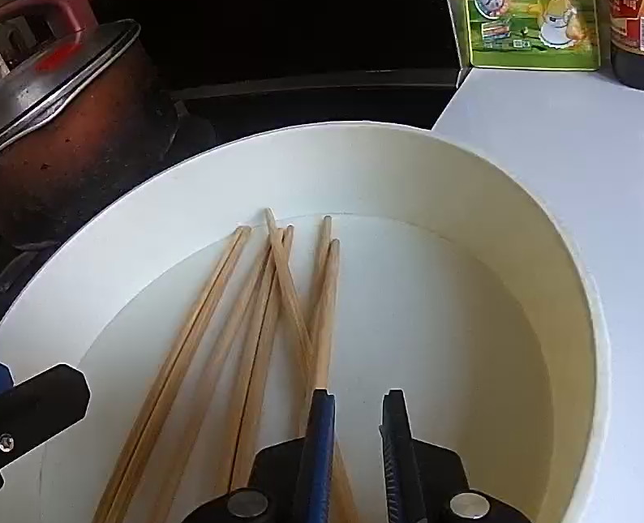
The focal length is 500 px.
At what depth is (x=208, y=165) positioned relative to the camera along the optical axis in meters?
0.29

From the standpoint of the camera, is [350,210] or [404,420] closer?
[404,420]

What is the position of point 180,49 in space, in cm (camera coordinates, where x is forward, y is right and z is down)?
(58.1, -18.3, -27.1)

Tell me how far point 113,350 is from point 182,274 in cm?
6.4

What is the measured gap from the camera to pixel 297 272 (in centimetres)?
27.1

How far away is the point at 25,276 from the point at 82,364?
0.398 ft

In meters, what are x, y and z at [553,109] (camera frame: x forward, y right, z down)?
(0.357, 0.183, -0.125)

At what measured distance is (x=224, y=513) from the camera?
7.3 cm

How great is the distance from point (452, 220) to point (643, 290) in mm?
109

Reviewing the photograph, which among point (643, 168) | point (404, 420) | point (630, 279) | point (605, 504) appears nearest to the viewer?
point (404, 420)

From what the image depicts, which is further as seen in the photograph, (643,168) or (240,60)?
(240,60)

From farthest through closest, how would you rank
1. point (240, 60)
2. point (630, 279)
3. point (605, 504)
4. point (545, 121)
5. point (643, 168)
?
point (240, 60), point (545, 121), point (643, 168), point (630, 279), point (605, 504)

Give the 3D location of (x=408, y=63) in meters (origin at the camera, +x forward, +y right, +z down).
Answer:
(0.449, 0.080, -0.191)

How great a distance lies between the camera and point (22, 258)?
34.1cm

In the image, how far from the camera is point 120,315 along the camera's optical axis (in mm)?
298

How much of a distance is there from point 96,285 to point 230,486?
0.16 metres

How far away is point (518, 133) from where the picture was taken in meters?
0.35

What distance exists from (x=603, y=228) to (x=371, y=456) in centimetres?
18.8

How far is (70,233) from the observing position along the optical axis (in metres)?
0.32

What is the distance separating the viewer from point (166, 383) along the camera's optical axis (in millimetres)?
237

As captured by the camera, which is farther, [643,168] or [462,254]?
[643,168]

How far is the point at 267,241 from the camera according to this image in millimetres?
292

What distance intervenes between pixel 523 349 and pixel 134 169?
0.28m
